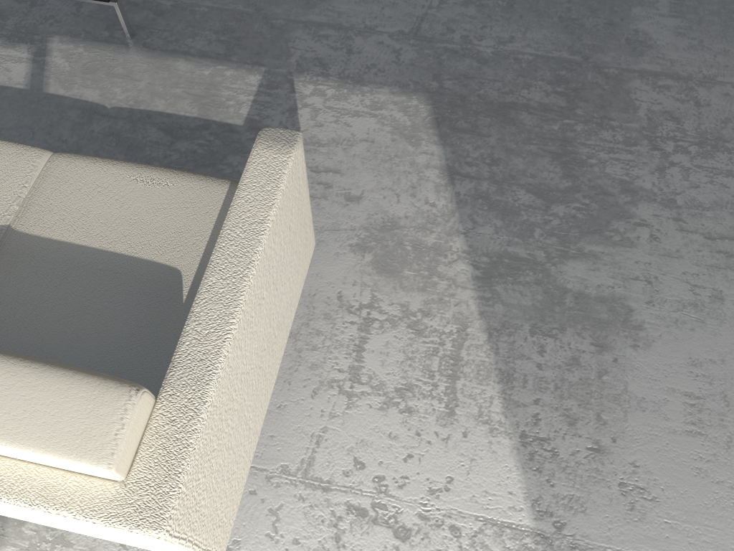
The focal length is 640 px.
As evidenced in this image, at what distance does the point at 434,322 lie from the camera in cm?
174

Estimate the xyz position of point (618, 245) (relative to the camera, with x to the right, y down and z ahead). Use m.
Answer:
(0.74, -0.09, 1.86)

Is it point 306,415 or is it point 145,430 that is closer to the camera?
point 145,430

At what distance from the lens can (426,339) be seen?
1716 mm

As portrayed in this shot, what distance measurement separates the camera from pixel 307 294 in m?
1.78

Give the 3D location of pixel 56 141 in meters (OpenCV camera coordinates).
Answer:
(-1.00, -0.43, 2.05)

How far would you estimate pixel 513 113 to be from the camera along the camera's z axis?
2115 millimetres

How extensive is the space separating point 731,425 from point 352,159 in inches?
50.7

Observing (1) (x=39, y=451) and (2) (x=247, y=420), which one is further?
(2) (x=247, y=420)

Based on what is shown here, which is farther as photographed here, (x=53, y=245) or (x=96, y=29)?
(x=96, y=29)

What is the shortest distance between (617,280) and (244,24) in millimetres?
1573

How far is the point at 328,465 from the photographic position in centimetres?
155

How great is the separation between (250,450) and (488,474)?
584 mm

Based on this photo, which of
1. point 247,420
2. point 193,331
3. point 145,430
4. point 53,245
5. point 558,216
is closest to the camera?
point 145,430

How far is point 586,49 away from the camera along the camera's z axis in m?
2.27

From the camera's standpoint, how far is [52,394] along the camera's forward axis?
0.96 metres

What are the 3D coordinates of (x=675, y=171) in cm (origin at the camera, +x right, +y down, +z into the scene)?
(97, -33, 200)

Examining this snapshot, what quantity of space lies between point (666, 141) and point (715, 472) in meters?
1.05

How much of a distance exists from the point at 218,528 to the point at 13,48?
1917mm

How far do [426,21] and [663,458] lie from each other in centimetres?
166

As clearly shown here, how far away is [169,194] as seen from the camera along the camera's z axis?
4.86ft

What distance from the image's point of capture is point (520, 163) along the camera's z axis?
201cm

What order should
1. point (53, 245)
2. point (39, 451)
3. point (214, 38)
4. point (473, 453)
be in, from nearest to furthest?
point (39, 451), point (53, 245), point (473, 453), point (214, 38)
